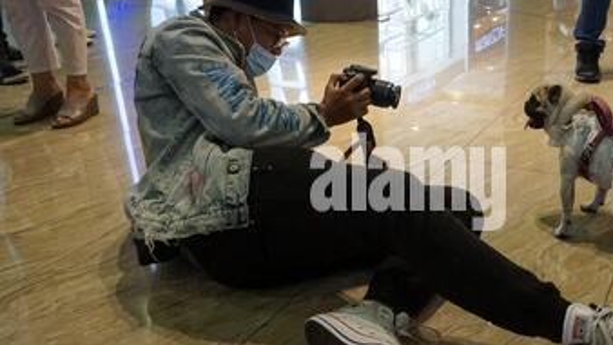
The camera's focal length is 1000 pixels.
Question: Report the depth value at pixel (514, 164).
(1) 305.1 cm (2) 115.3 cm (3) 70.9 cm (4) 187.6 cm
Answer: 1

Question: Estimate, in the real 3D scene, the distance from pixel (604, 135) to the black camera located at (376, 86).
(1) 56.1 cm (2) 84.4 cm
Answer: 1

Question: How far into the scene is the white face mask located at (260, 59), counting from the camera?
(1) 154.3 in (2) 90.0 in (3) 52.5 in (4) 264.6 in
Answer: 2

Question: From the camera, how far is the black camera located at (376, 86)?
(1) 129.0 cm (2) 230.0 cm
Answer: 2

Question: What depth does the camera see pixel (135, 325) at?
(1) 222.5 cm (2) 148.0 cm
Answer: 1

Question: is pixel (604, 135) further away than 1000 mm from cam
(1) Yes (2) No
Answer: 1

